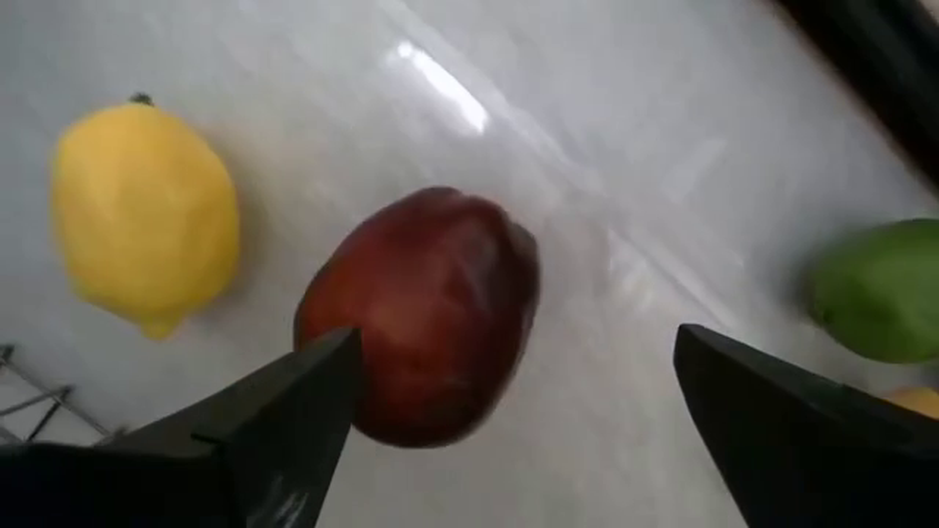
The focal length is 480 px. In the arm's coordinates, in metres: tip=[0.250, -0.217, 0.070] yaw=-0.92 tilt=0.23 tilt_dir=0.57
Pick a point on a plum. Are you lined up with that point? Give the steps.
Plum: at (421, 311)
Where the gripper would land: (515, 331)
Gap right in the picture: about -0.023 m
Gap up in the picture: about 0.008 m
Picture right, in the arm's axes = (cos(yaw), sin(yaw)) = (cos(-0.92), sin(-0.92)) = (0.606, -0.796)
Picture up, in the arm's axes = (-sin(yaw), cos(yaw)) = (0.796, 0.606)
Move = gap right * picture right + gap up * picture up = -0.023 * (0.606, -0.796) + 0.008 * (0.796, 0.606) = (-0.008, 0.023) m
Target = tip + move = (0.250, -0.217) + (-0.008, 0.023) = (0.242, -0.194) m
Distance to move = sqrt((-0.008)^2 + 0.023^2) = 0.024 m
Lined up (within 0.02 m)? 0.024 >= 0.02, so no
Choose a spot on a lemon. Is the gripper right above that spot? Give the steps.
Lemon: at (144, 213)
Where the gripper would land: (515, 331)
Gap right in the picture: about -0.100 m
Gap up in the picture: about 0.030 m
Picture right, in the arm's axes = (cos(yaw), sin(yaw)) = (cos(-0.92), sin(-0.92)) = (0.606, -0.796)
Picture up, in the arm's axes = (-sin(yaw), cos(yaw)) = (0.796, 0.606)
Move = gap right * picture right + gap up * picture up = -0.100 * (0.606, -0.796) + 0.030 * (0.796, 0.606) = (-0.037, 0.098) m
Target = tip + move = (0.250, -0.217) + (-0.037, 0.098) = (0.213, -0.119) m
Distance to move = sqrt((-0.037)^2 + 0.098^2) = 0.105 m
Lined up (within 0.02 m)? 0.105 >= 0.02, so no
